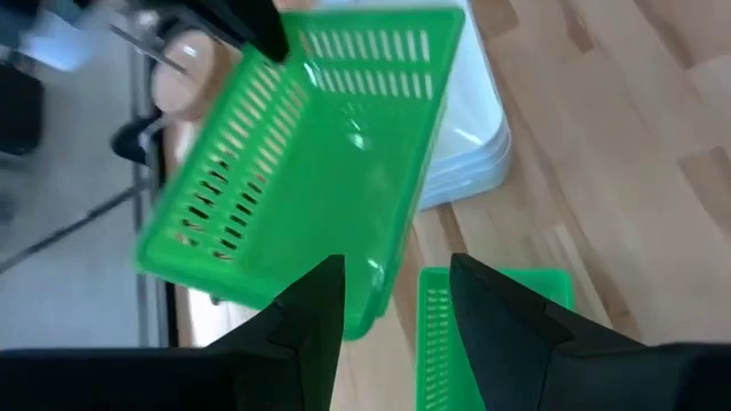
distance camera the surface at (270,190)
Use cm. Leave out the unit.
Answer: 21.3
distance camera the surface at (316,31)
Use cm. Leave out the unit.
Answer: 19.7
distance camera the surface at (695,53)
Use cm. Leave out the unit.
Answer: 30.3
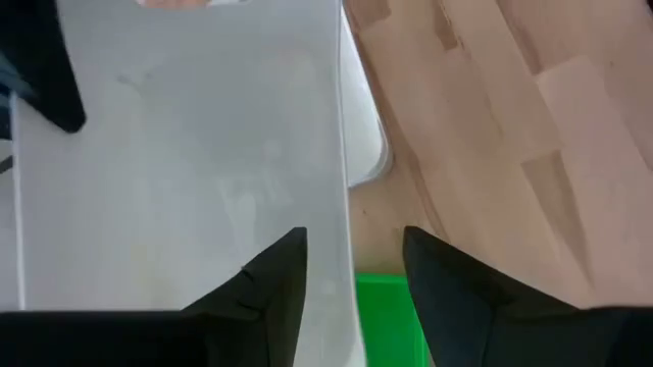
distance camera the surface at (473,84)
Use cm. Leave out the unit.
Answer: 30.7
distance camera the surface at (436,216)
Use cm. Leave out the unit.
Answer: 31.6
distance camera the surface at (482,257)
Use cm. Leave out the unit.
Answer: 30.2
